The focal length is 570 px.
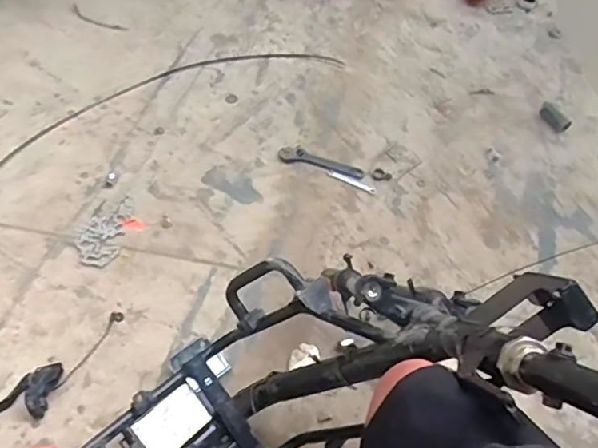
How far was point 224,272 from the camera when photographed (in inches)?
44.12

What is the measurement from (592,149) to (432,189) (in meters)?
0.391

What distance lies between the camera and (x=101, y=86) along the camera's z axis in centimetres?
138.7

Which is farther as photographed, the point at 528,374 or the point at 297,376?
the point at 297,376

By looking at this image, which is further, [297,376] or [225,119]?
[225,119]

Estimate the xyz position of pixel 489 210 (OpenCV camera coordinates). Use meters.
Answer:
(0.407, -0.029, 1.212)

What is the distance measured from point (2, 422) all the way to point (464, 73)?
125.0 centimetres

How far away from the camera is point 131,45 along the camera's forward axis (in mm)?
1472

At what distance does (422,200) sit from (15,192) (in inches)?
34.29

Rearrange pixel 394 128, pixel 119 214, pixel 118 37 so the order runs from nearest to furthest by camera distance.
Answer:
pixel 119 214 → pixel 394 128 → pixel 118 37

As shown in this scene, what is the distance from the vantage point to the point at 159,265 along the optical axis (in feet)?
3.683

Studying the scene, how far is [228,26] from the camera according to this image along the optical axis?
1505 mm

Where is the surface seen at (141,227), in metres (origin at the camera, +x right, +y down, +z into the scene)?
(-0.324, 0.008, 1.168)

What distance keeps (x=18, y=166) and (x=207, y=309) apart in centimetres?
56.2

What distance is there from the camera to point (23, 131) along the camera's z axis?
1.319 m

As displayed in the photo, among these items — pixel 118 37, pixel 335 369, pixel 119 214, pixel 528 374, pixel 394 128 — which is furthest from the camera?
pixel 118 37

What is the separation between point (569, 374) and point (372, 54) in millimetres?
1210

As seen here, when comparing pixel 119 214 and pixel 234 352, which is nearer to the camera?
pixel 234 352

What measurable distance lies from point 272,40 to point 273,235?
1.994 ft

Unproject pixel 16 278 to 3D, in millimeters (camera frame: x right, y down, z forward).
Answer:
(-545, 105, 1094)

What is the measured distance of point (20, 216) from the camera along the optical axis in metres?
1.172

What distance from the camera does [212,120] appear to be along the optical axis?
4.358 ft

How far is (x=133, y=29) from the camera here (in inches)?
58.94
